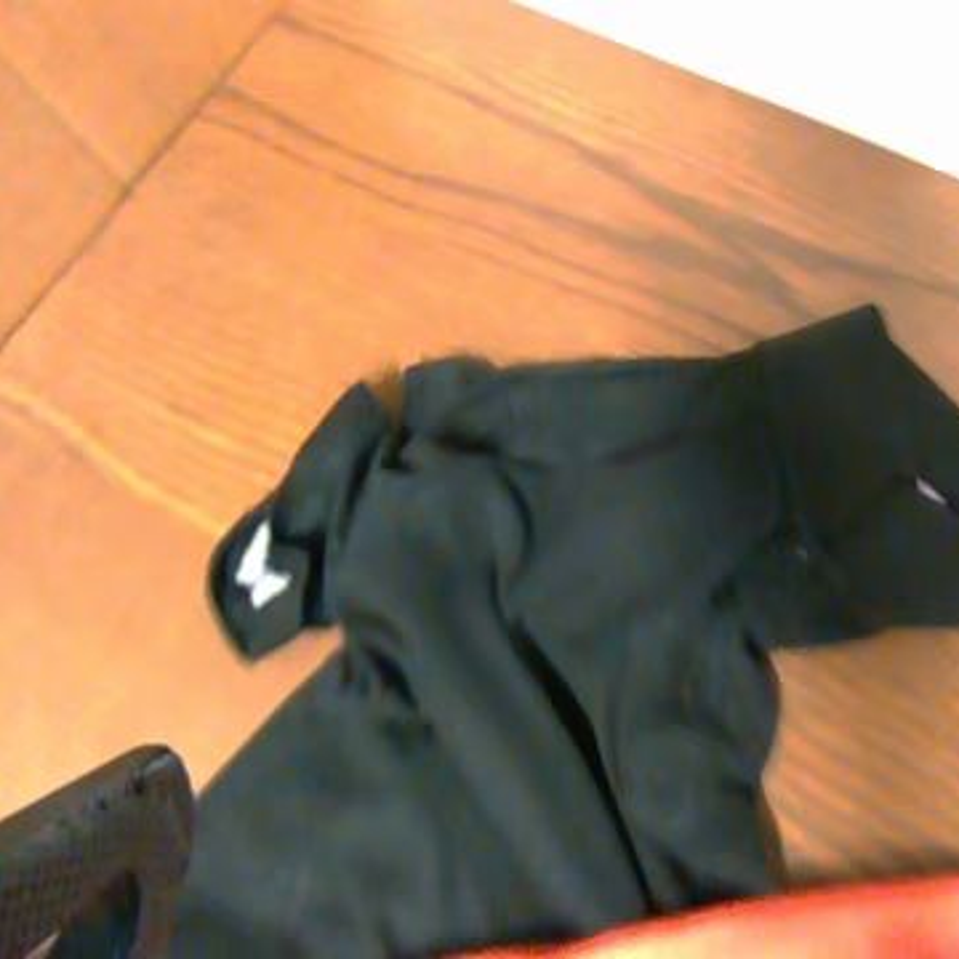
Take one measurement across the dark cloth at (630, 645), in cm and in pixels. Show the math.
Real span ≈ 24.0 cm
Opposite edges: (595, 362), (664, 912)
Apparent span = √((664 - 595)² + (912 - 362)²) = 554 px
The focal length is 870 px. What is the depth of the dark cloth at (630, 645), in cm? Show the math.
Depth = focal length × real span / apparent span = 870 × 24.0 / 554 = 37.7 cm
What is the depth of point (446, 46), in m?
0.505
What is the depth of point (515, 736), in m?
0.354
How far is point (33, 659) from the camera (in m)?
0.396
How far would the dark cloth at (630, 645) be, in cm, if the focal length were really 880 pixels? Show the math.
Depth = focal length × real span / apparent span = 880 × 24.0 / 554 = 38.1 cm
